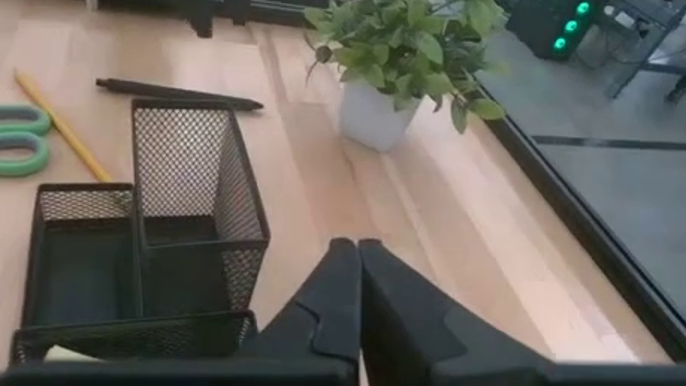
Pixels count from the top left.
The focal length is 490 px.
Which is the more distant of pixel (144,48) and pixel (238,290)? pixel (144,48)
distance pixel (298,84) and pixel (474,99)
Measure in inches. 7.5
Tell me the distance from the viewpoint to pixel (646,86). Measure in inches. 144.0
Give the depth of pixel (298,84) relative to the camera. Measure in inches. 19.5
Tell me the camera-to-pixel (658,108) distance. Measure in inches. 133.7
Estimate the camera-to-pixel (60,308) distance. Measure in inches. 9.8
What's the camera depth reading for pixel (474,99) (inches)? 14.8
